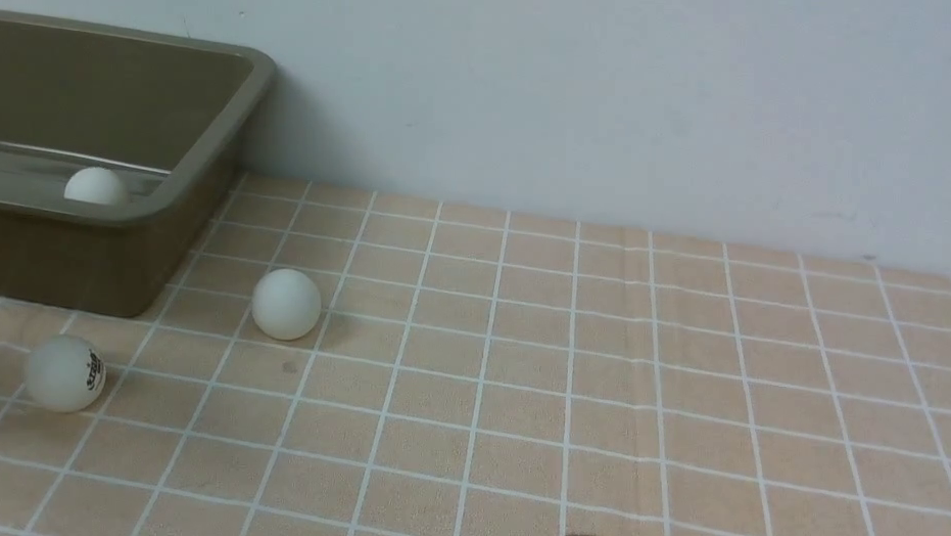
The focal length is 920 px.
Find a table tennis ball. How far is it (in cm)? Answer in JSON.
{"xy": [286, 295], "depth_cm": 51.0}
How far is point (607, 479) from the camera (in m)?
0.46
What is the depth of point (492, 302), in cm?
56.6
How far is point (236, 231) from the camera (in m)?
0.62
